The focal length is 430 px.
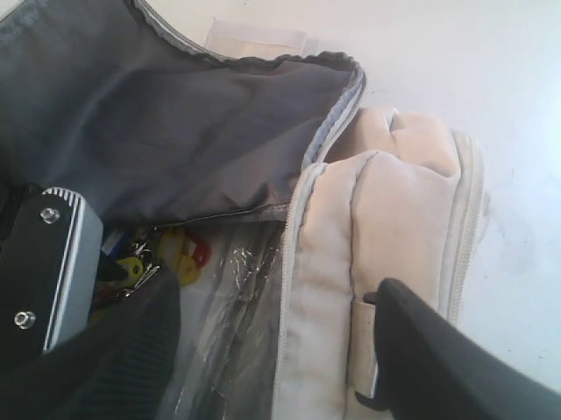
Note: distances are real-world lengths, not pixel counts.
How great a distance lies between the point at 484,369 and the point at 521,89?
0.422 m

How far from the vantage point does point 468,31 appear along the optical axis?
1.509ft

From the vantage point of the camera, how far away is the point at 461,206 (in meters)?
0.193

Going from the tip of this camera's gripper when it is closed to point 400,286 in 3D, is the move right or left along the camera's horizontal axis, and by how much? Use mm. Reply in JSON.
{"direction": "right", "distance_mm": 32}

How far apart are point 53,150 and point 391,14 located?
14.57 inches

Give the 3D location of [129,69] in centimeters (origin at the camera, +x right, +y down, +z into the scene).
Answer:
(-14.2, -11.5, 41.0)

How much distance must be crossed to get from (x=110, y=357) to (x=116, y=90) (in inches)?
14.22

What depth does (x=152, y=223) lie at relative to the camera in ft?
1.055

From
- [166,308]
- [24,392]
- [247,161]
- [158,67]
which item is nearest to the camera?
[24,392]

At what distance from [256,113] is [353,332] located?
22.9 centimetres

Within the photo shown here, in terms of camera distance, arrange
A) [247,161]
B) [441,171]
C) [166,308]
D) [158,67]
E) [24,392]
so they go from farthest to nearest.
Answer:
[158,67]
[247,161]
[441,171]
[166,308]
[24,392]

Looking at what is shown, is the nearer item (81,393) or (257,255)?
(81,393)

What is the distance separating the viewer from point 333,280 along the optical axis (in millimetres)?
209

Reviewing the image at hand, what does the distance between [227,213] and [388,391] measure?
0.195 metres

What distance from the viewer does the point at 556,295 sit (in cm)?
34.5

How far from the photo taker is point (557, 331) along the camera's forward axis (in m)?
0.334

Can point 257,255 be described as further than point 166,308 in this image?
Yes

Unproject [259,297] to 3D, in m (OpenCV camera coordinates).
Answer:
(-0.015, 0.081, 0.330)

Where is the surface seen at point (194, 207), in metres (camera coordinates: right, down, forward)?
(-0.060, 0.012, 0.304)

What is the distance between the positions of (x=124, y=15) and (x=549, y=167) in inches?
16.18

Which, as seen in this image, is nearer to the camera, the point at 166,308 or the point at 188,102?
the point at 166,308

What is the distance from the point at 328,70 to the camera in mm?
412

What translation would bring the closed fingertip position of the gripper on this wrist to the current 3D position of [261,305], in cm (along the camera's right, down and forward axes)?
(-1.3, 5.5, 20.6)

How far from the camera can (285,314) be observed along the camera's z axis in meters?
0.203

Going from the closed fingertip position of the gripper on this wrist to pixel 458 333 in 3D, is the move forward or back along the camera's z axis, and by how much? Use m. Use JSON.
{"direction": "back", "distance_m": 0.030}

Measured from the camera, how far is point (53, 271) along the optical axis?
181 mm

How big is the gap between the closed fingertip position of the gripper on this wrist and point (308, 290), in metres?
0.090
